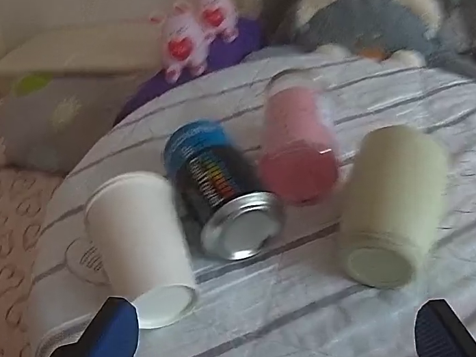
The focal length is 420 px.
How long do you think the white paper cup at (132,221) is? Measure in inches.

4.4 inches.

Say the depth of the white paper cup at (132,221). Measure in inches.

10.9 inches.

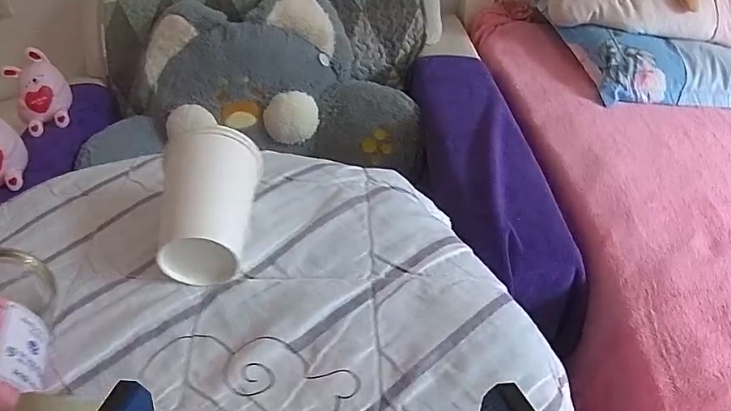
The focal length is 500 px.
Say the depth of the purple blanket at (487,182). Measure in inches.

23.2 inches.

